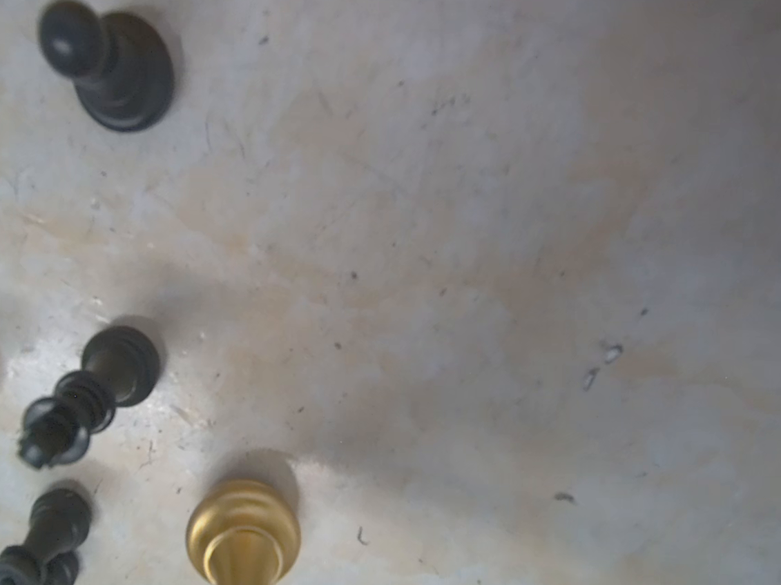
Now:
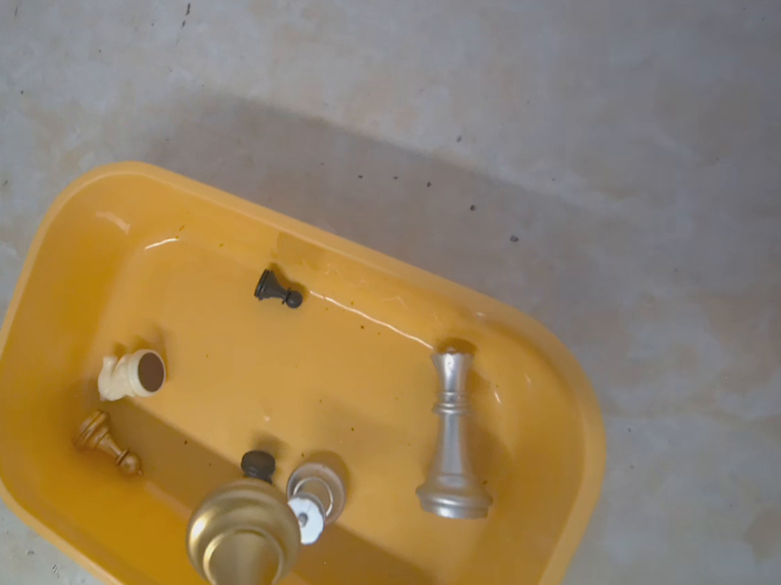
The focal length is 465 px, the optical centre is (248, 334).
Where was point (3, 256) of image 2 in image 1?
out of view
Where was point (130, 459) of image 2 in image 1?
out of view
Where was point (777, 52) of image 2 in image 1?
out of view
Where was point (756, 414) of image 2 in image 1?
out of view
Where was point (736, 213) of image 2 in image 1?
out of view
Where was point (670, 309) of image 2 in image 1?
out of view
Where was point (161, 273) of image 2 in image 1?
out of view
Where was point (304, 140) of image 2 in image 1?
out of view
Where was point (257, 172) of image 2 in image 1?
out of view
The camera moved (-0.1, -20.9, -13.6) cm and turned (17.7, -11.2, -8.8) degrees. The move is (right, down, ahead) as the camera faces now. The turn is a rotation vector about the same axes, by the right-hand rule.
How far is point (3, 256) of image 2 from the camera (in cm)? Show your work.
Same point in image 1: out of view, so can't triangulate
Estimated depth ~ 31.0 cm
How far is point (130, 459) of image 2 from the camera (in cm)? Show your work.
Same point in image 1: out of view, so can't triangulate
Estimated depth ~ 26.4 cm
